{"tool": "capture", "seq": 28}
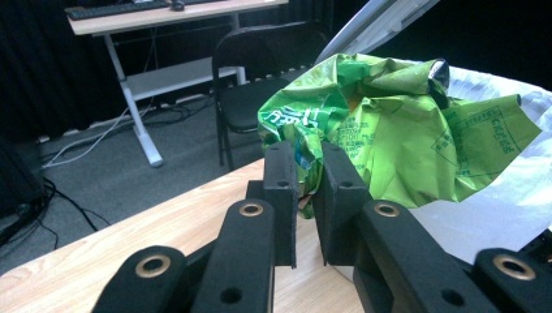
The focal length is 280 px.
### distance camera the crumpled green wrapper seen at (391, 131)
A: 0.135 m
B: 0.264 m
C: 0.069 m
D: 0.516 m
A

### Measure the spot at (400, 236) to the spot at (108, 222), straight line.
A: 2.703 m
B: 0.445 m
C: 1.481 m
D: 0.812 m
C

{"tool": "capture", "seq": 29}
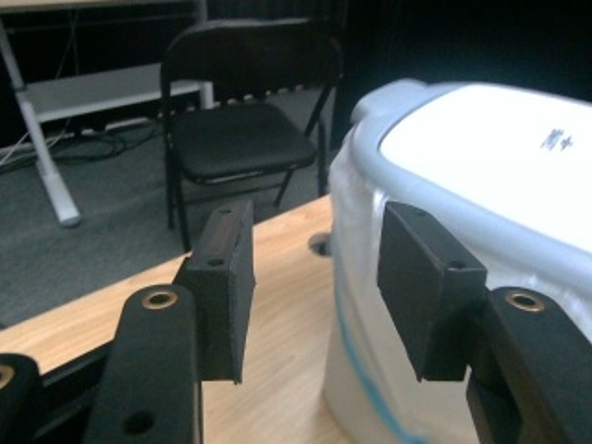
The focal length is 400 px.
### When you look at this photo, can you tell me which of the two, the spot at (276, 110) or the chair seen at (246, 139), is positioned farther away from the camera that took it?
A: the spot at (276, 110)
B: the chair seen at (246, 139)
A

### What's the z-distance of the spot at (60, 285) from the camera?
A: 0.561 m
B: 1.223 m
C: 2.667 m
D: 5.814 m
B

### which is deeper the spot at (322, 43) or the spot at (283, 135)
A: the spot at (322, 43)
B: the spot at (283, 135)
B

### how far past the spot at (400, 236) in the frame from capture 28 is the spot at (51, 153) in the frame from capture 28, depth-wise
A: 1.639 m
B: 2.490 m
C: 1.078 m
A

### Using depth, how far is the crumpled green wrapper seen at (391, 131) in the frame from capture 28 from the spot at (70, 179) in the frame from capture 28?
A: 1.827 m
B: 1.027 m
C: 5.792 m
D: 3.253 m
A

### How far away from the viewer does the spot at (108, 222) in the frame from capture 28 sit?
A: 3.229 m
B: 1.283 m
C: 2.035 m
B

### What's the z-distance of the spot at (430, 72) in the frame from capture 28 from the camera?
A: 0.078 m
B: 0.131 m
B

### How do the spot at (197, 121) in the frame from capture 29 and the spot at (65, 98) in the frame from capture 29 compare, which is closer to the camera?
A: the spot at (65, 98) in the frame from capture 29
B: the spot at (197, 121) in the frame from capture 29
B

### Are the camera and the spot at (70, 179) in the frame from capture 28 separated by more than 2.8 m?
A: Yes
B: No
B

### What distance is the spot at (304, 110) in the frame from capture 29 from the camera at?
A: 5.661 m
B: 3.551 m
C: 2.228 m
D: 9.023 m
C

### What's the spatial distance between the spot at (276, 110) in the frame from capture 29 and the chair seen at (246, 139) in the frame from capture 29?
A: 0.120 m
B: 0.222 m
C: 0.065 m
B

